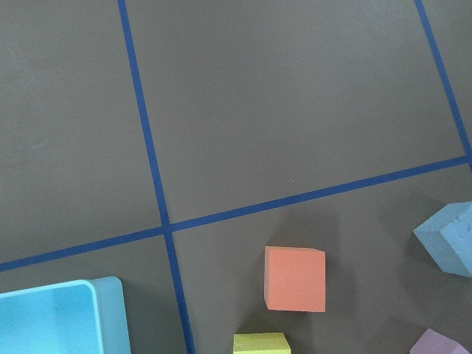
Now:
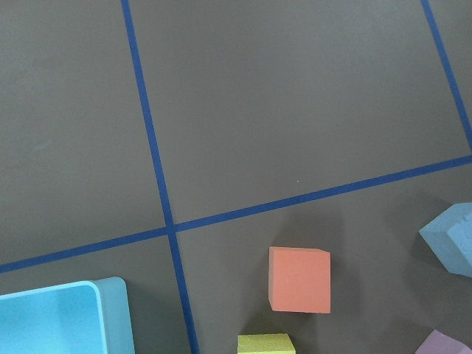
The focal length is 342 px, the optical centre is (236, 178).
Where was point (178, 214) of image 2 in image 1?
[174, 214]
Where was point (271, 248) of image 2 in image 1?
[266, 247]
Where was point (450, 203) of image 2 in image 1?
[444, 203]
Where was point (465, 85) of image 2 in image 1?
[459, 87]
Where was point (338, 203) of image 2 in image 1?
[334, 203]
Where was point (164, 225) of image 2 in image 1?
[160, 224]
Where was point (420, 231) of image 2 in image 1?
[414, 230]
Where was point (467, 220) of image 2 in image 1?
[460, 219]
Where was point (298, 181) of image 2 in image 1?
[293, 180]
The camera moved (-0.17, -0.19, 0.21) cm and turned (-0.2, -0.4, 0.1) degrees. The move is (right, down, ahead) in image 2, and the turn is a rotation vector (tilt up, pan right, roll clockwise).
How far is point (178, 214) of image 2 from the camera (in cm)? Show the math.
In image 1: (174, 214)
Lens distortion: small
Corrected for the turn = (174, 214) rotated by (0.2, 0.4, -0.1) degrees = (177, 213)
Shift in x = 177 − 178 = -1 px, too small to triangulate
Depth ≈ 42.8 cm
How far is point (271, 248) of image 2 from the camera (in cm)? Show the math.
In image 1: (266, 247)
Lens distortion: small
Corrected for the turn = (266, 247) rotated by (0.2, 0.4, -0.1) degrees = (269, 246)
Shift in x = 269 − 271 = -2 px, too small to triangulate
Depth ≈ 40.9 cm
